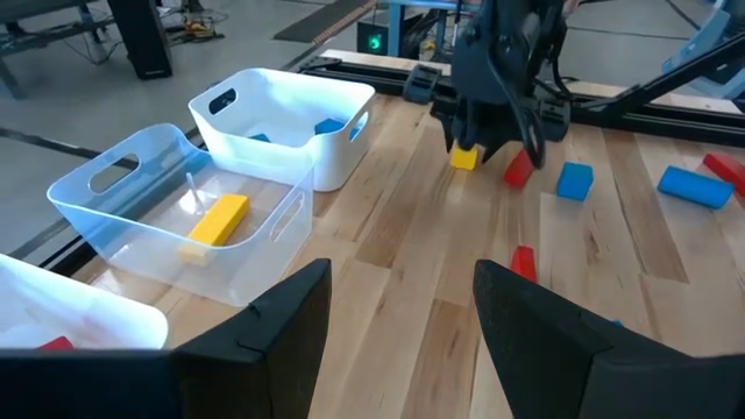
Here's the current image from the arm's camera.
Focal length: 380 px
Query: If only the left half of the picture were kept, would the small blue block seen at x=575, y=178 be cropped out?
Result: yes
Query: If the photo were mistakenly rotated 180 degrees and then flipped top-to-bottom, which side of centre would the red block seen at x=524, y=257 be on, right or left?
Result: left
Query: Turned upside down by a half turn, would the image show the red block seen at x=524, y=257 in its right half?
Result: no
